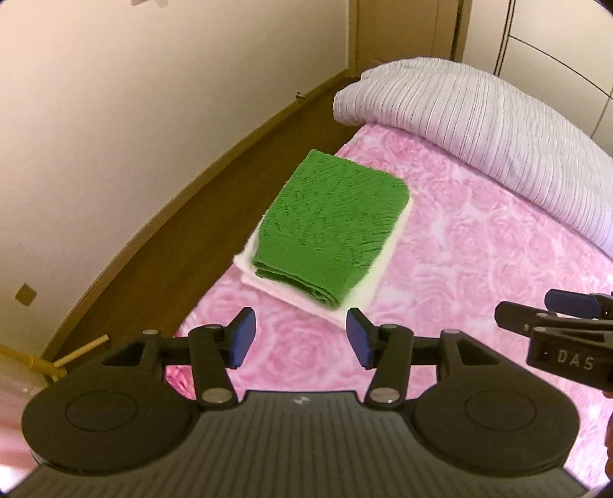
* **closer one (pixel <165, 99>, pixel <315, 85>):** pixel <165, 99>
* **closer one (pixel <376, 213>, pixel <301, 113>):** pixel <376, 213>
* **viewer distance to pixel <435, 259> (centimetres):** 49.7
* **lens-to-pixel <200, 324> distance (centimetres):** 46.6
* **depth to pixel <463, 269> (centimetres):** 48.5
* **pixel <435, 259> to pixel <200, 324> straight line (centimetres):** 44.0
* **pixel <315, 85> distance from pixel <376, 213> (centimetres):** 160.4
